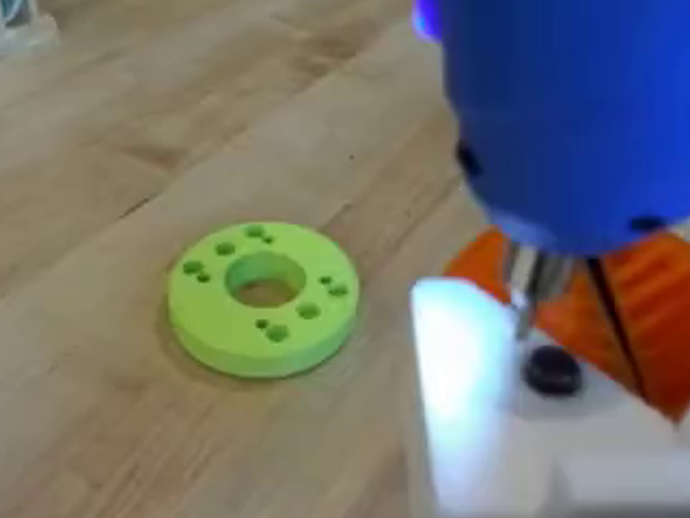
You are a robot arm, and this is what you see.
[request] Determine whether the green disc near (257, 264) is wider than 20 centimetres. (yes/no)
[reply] no
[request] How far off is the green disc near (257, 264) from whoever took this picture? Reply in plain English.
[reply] Maybe 38.7 centimetres.
